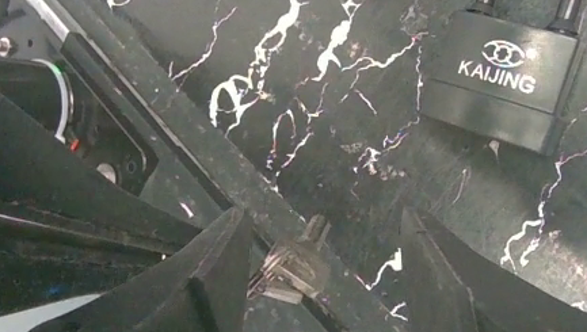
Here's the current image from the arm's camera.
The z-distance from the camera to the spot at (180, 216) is 374 millimeters.
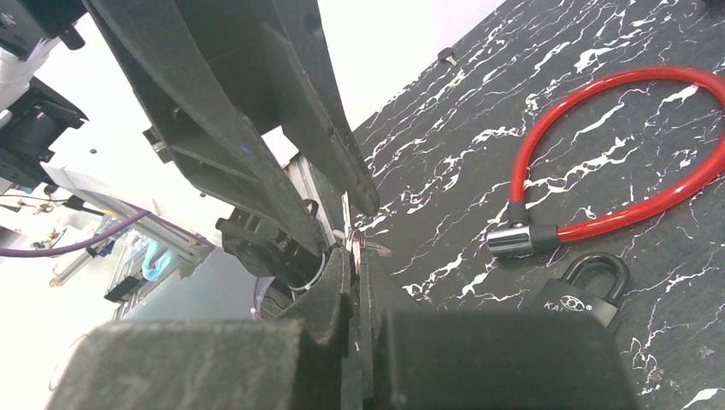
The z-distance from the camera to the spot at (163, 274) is 796 millimeters.
